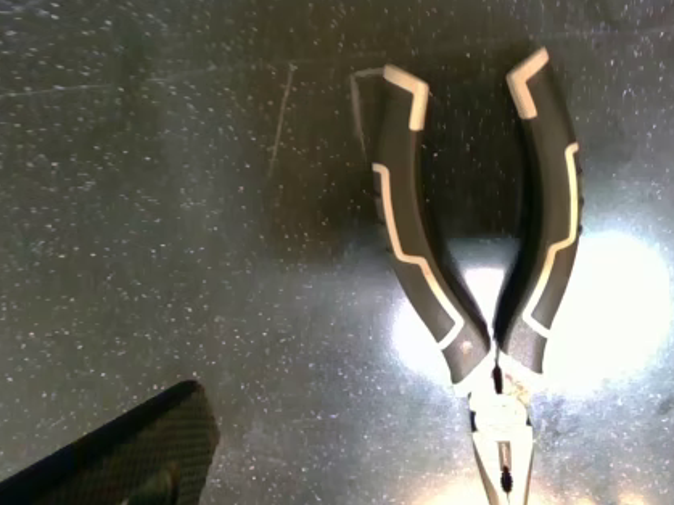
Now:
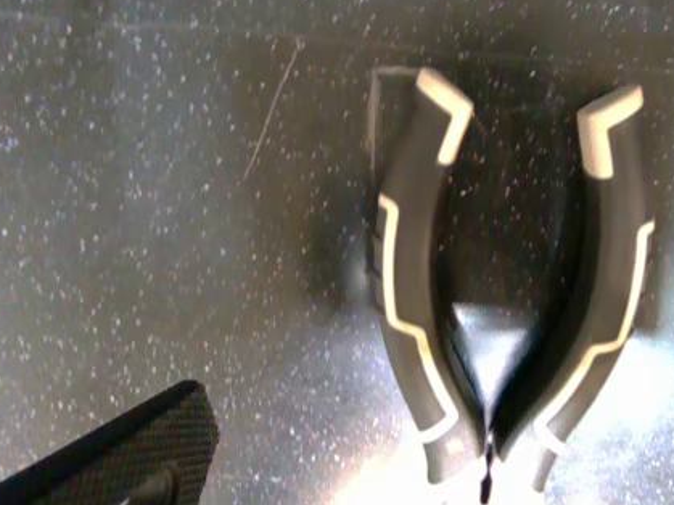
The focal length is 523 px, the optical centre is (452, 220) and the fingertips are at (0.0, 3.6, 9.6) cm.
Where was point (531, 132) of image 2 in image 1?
[476, 99]
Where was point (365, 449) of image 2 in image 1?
[400, 376]
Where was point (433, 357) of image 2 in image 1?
[436, 280]
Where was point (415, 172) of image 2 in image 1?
[395, 141]
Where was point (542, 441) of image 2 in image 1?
[532, 328]
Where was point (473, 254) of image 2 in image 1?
[452, 201]
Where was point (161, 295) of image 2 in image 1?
[219, 281]
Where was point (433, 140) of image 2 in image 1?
[404, 115]
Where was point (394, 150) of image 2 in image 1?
[377, 130]
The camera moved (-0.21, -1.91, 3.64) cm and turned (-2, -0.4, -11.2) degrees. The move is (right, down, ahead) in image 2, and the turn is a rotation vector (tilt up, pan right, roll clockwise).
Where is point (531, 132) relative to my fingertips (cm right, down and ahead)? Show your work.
Match in image 1: (476, 99)
Lens distortion: small
With the camera's turn undone = (476, 99) rotated by (2, 0.4, 11.2) degrees = (505, 87)
Disparity in y = 87 − 132 = -45 px
Pixels from centre = 87 − 220 = -133 px
Depth = (focal length × move down − pixels from centre × move ahead) / disparity = (523 × (-1.91) − (-133) × 3.64) / (-45) = (-998.93 − (-484.12)) / (-45) = -514.81 / (-45) = 11.4 cm
Right of the camera = (x − centre x) × depth / focal length = (531 − 452) × 11.4 / 523 = 1.7 cm
Down from the camera = (y − centre y) × depth / focal length = (132 − 220) × 11.4 / 523 = -1.9 cm
Offset = (right, down, depth) − fingertips = (1.7, -1.9, 11.4) − (0.0, 3.6, 9.6) = (1.7, -5.5, 1.8) cm
Would the fingertips close on that exact spot? no
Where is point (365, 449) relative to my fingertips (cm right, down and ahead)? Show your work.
Match in image 1: (400, 376)
Lens distortion: small
With the camera's turn undone = (400, 376) rotated by (2, 0.4, 11.2) degrees = (377, 344)
Disparity in y = 344 − 449 = -105 px
Pixels from centre = 344 − 220 = 124 px
Depth = (focal length × move down − pixels from centre × move ahead) / disparity = (523 × (-1.91) − 124 × 3.64) / (-105) = (-998.93 − 451.36) / (-105) = -1450.29 / (-105) = 13.8 cm
Right of the camera = (x − centre x) × depth / focal length = (365 − 452) × 13.8 / 523 = -2.3 cm
Down from the camera = (y − centre y) × depth / focal length = (449 − 220) × 13.8 / 523 = 6.0 cm
Offset = (right, down, depth) − fingertips = (-2.3, 6.0, 13.8) − (0.0, 3.6, 9.6) = (-2.3, 2.4, 4.2) cm
Would the fingertips close on that exact spot? no
